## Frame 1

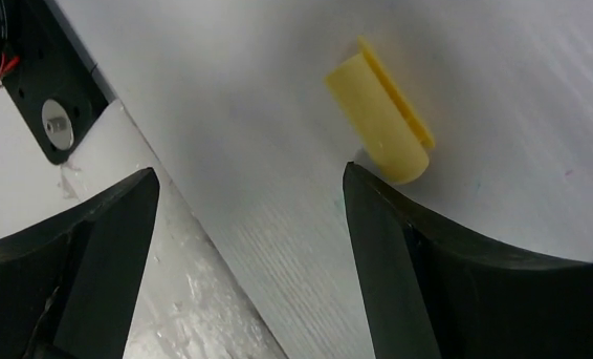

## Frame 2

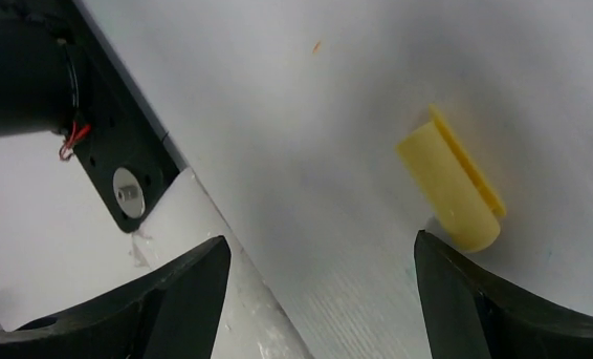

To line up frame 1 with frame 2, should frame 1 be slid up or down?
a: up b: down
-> b: down
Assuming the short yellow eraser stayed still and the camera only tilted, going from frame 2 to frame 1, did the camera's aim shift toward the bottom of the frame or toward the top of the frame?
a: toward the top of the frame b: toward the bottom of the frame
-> b: toward the bottom of the frame
